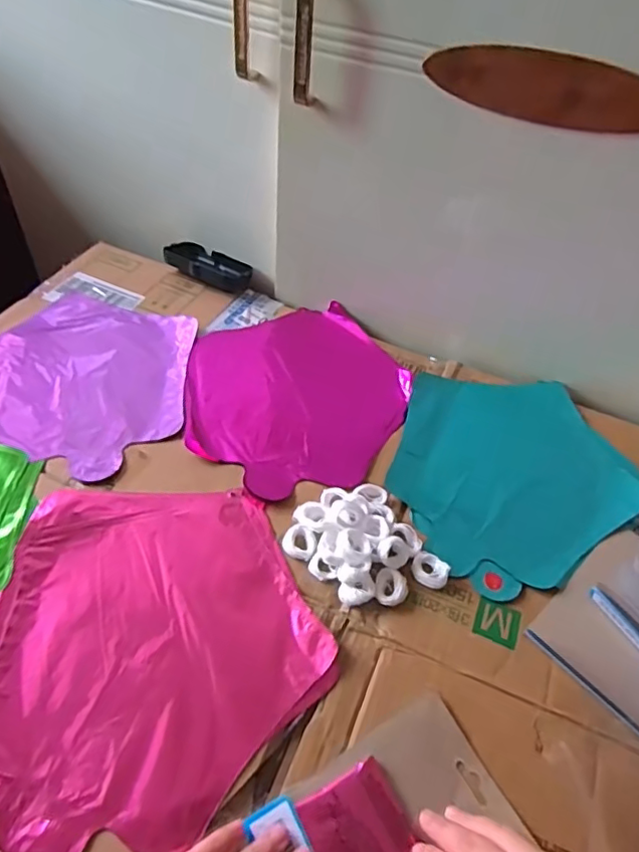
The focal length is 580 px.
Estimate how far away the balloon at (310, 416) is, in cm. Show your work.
Edge pixels: (183, 402), (408, 402)
Physical size ≈ 22.9 cm
Apparent size = 408 - 183 = 225 px
Distance from the camera = focal length · physical size / apparent size = 580 · 22.9 / 225 = 59.0 cm
